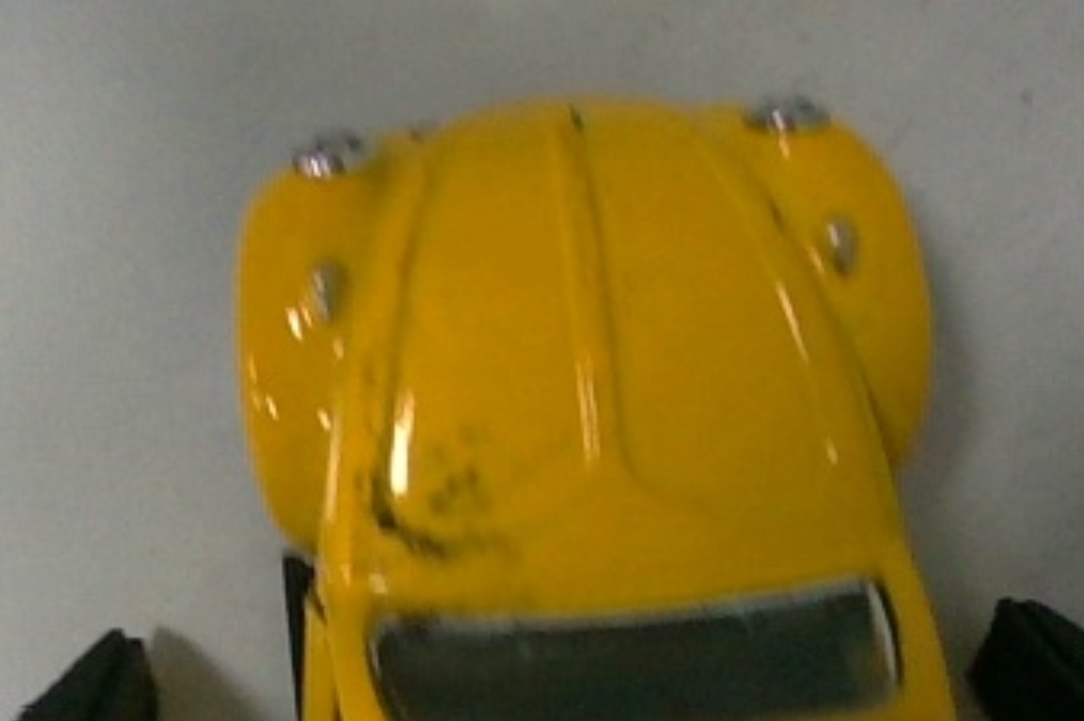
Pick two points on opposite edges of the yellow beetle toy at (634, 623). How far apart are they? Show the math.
Physical size ~ 4.0 cm
Edges: (296, 657), (924, 594)
Apparent size = sqrt((924 - 296)**2 + (657 - 594)**2) = 631 px
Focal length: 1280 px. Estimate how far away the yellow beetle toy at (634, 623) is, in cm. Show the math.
Depth = focal length * physical size / apparent size = 1280 * 4.0 / 631 = 8.1 cm
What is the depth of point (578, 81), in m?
0.102
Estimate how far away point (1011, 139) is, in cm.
10.2
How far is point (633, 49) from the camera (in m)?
0.102
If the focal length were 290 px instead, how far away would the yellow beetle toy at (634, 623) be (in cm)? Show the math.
Depth = focal length * physical size / apparent size = 290 * 4.0 / 631 = 1.8 cm
